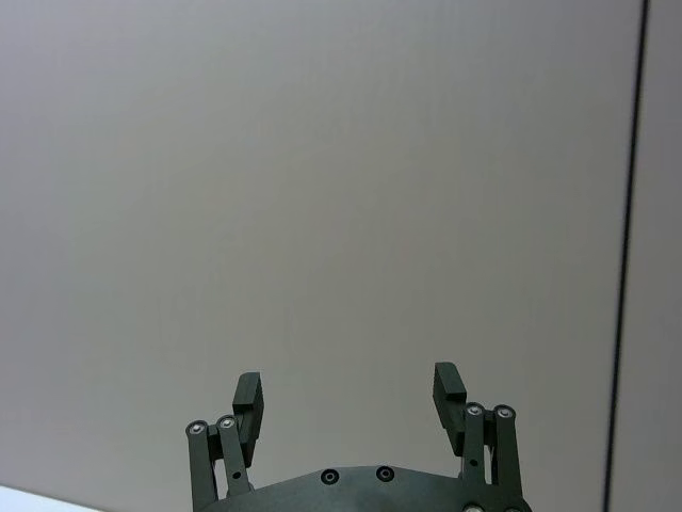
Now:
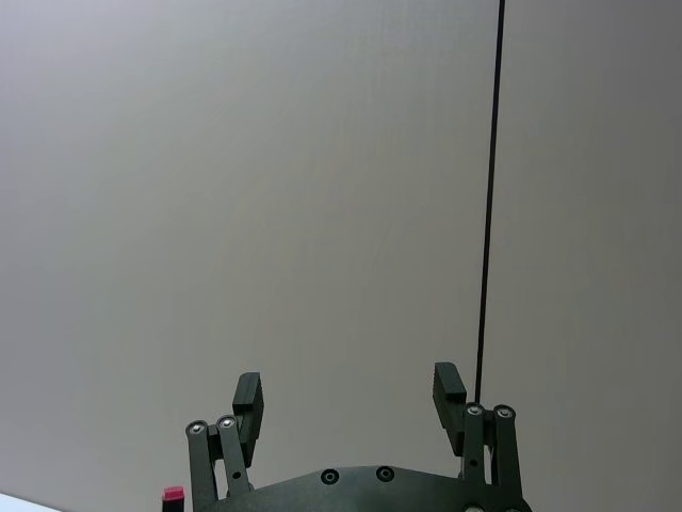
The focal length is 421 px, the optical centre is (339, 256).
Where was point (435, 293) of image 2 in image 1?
[562, 233]
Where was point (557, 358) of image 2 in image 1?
out of view
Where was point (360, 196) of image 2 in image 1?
[460, 116]
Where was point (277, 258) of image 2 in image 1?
[351, 200]
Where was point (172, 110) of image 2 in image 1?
[205, 23]
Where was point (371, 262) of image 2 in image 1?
[476, 199]
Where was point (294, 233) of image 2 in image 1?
[372, 167]
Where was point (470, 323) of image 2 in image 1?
[610, 269]
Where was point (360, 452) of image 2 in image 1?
hidden
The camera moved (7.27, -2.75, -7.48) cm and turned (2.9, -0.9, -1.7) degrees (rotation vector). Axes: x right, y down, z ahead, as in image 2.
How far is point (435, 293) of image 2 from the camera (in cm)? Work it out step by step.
Same point in image 1: (562, 233)
Lens distortion: small
Without the rotation = (562, 233) rotated by (-2.9, 0.9, 1.7) degrees = (571, 261)
Disparity in x = 571 - 435 = 136 px
Pixels from centre = 571 - 339 = 232 px
Depth = (focal length × move right - pixels from centre × move ahead) / disparity = (421 × 7.27 - 232 × (-7.48)) / 136 = (3060.67 - (-1735.36)) / 136 = 4796.03 / 136 = 35.3 cm
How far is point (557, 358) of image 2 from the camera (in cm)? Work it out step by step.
Same point in image 1: out of view, so can't triangulate
Estimated depth ≈ 32.1 cm
